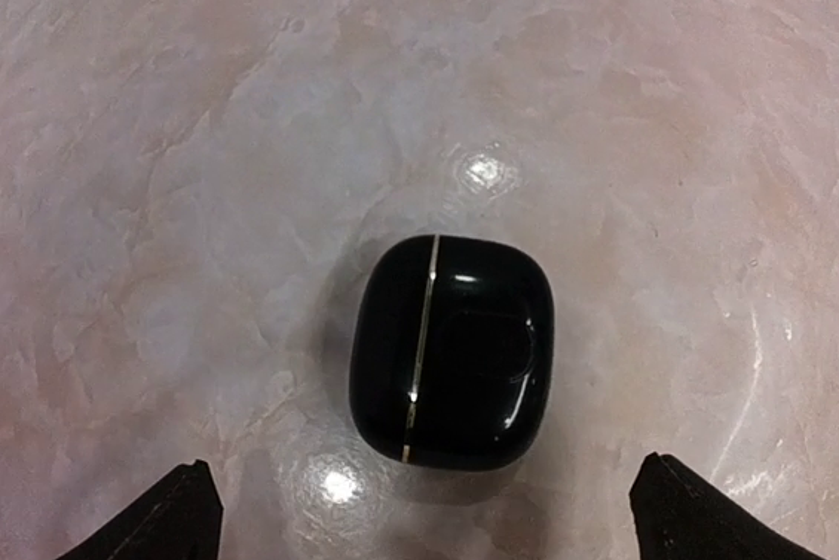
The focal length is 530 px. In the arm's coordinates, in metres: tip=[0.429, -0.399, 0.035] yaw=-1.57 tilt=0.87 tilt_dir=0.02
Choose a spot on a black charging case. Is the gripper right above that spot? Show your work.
Black charging case: at (450, 367)
Going straight down, the gripper lands at: (425, 487)
Gap right in the image ≈ 0.006 m
Gap up in the image ≈ 0.026 m
Image right, in the arm's axes = (cos(yaw), sin(yaw)) = (cos(-1.57), sin(-1.57)) = (0.001, -1.000)
Image up, in the arm's axes = (-sin(yaw), cos(yaw)) = (1.000, 0.001)
Move = gap right × image right + gap up × image up = 0.006 × (0.001, -1.000) + 0.026 × (1.000, 0.001) = (0.026, -0.006) m
Goal = tip + move = (0.429, -0.399) + (0.026, -0.006) = (0.455, -0.405) m
Length of the move = √(0.026² + (-0.006)²) = 0.027 m
Lined up (within 0.02 m)? 0.027 ≥ 0.02, so no
